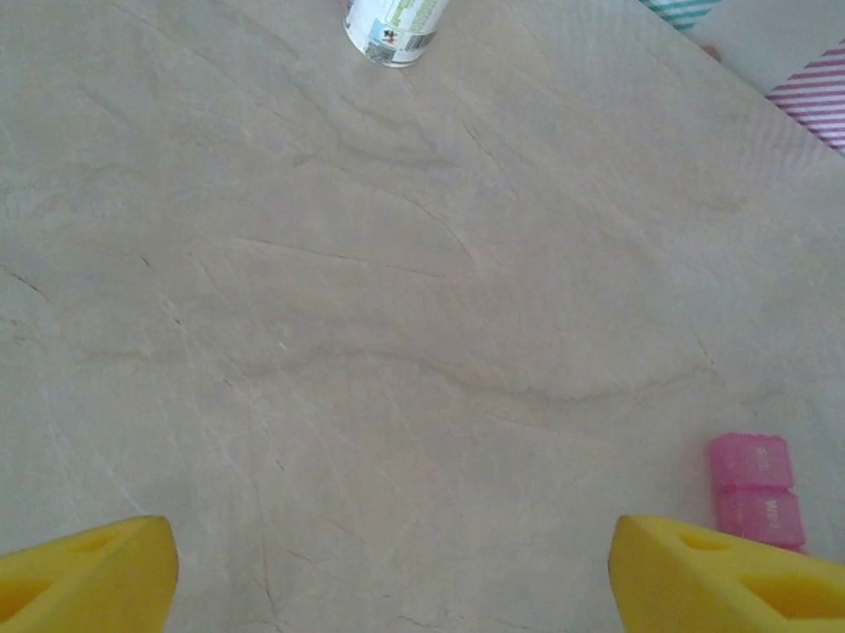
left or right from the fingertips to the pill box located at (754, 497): Right
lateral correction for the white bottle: Right: 0.3 cm
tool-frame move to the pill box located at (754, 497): Right: 19.1 cm, down: 12.8 cm, forward: 15.1 cm
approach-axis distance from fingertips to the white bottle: 24.7 cm
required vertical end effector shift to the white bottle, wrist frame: Up: 9.3 cm
